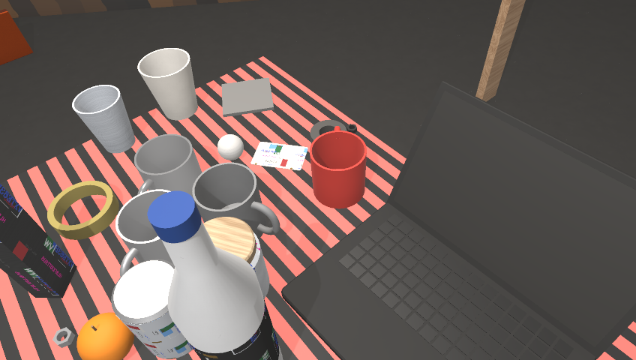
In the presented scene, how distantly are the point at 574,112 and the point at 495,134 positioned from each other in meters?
1.787

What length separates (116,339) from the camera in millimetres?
486

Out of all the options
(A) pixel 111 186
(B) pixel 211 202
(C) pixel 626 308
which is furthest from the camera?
(A) pixel 111 186

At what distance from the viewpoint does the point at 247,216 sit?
569 mm

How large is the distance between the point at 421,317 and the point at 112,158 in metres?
0.563

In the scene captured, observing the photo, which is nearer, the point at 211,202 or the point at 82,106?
the point at 211,202

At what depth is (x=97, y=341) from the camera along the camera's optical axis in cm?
47.8

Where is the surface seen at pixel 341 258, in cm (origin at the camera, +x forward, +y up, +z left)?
(57.8, -10.4, -3.1)

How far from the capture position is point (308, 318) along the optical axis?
0.526 meters

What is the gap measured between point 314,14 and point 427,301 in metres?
2.478

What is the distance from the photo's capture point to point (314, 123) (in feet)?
2.547

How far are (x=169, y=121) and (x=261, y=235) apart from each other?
1.063 ft

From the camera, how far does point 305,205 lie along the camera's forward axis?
656mm

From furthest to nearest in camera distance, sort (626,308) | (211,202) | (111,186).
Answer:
(111,186)
(211,202)
(626,308)

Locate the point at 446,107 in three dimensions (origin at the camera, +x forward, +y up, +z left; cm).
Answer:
(54.8, 9.1, -16.2)

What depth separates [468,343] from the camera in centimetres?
49.6

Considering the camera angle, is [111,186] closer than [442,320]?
No

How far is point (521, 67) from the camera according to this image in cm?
223.7

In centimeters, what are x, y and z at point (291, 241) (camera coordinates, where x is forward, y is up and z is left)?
(61.4, -8.7, 3.8)

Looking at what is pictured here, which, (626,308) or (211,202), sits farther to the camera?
(211,202)

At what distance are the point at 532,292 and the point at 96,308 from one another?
543 millimetres

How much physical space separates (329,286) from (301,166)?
22.6cm

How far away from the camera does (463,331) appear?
0.506 metres
